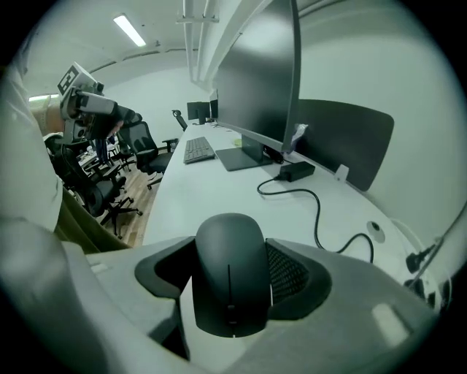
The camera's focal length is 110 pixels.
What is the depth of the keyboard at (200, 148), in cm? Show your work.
Actual size ≈ 12.5 cm
Opposite edges: (185, 152), (210, 146)
Size in the image = √((210 − 185)² + (152 − 146)²) = 26 px
Depth = focal length × actual size ÷ size in the image = 110 × 12.5 ÷ 26 = 52.9 cm
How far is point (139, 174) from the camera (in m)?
2.034
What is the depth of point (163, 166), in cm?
119.7
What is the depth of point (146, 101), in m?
2.375
